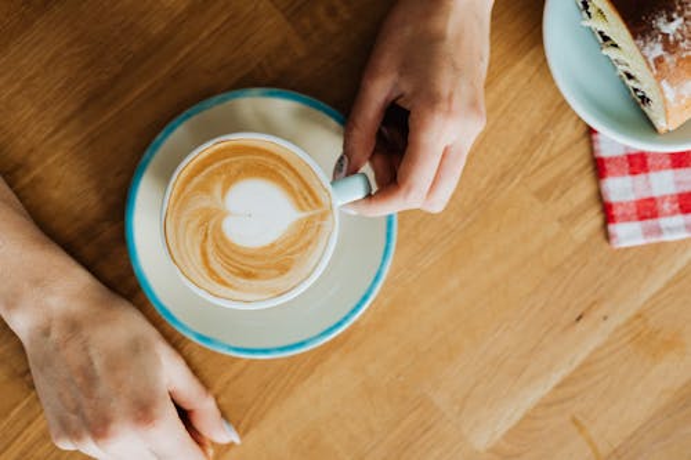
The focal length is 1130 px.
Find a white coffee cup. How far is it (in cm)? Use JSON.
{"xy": [337, 199], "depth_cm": 62.3}
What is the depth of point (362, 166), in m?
0.650
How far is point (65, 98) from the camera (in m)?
0.671
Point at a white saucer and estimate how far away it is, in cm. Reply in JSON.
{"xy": [297, 312], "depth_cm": 66.5}
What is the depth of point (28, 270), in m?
0.661
